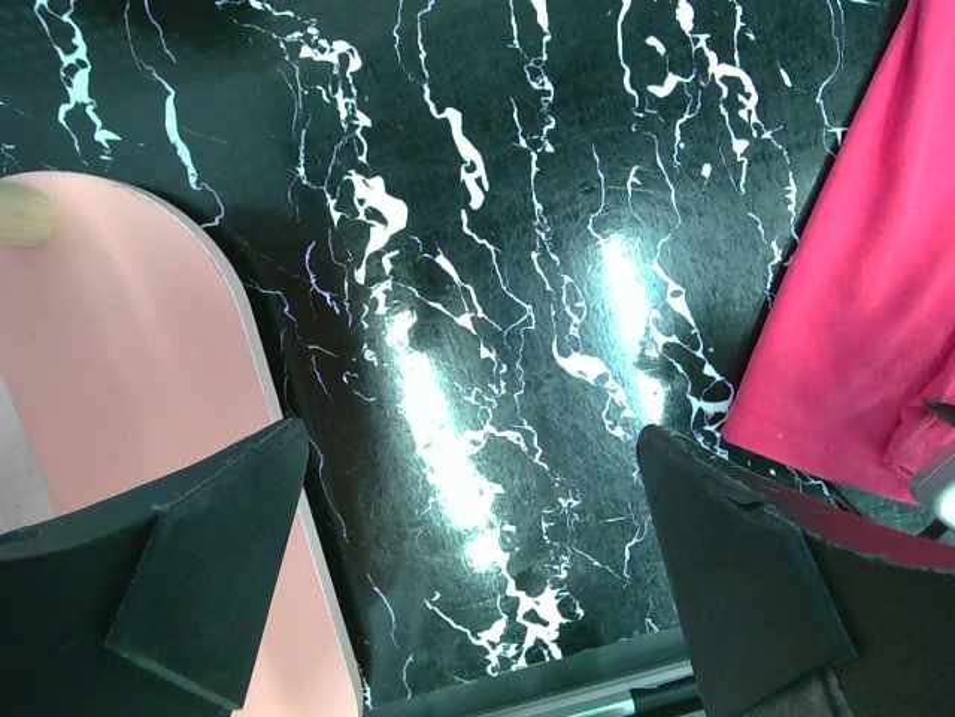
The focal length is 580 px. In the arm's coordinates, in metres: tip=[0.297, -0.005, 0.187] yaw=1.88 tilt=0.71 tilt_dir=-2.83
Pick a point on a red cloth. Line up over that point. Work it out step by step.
Red cloth: pixel (857, 342)
Spot straight below the gripper: (475, 349)
Offset right in the image ≈ 0.208 m
Offset up in the image ≈ 0.008 m
Image right, in the arm's axes = (cos(yaw), sin(yaw)) = (cos(1.88), sin(1.88)) = (-0.304, 0.953)
Image up, in the arm's axes = (-sin(yaw), cos(yaw)) = (-0.953, -0.304)
Move = offset right × image right + offset up × image up = 0.208 × (-0.304, 0.953) + 0.008 × (-0.953, -0.304) = (-0.071, 0.196) m
Goal = tip + move = (0.297, -0.005) + (-0.071, 0.196) = (0.226, 0.191) m
Distance to move = √((-0.071)² + 0.196²) = 0.208 m
Already lined up (within 0.02 m)? 0.208 ≥ 0.02, so no
